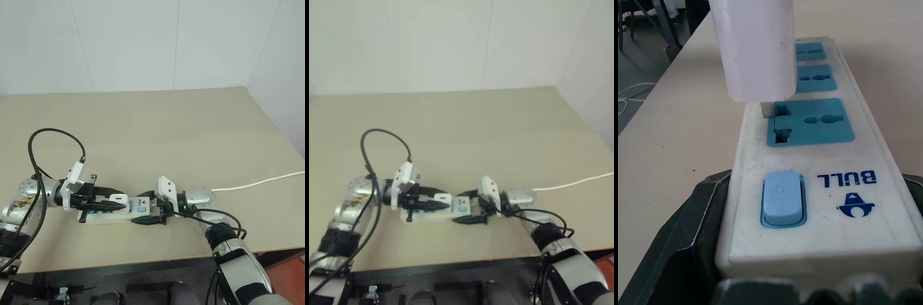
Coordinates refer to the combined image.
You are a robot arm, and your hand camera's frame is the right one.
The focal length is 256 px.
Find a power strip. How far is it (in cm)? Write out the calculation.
Location: (816, 175)
Edges: (736, 152), (908, 188)
Span in the image = √((908 - 736)² + (188 - 152)²) = 176 px
True span ≈ 5.7 cm
Depth = focal length · true span / span in the image = 256 · 5.7 / 176 = 8.3 cm
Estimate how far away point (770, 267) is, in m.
0.063
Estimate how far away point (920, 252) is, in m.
0.062
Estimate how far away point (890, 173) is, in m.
0.077
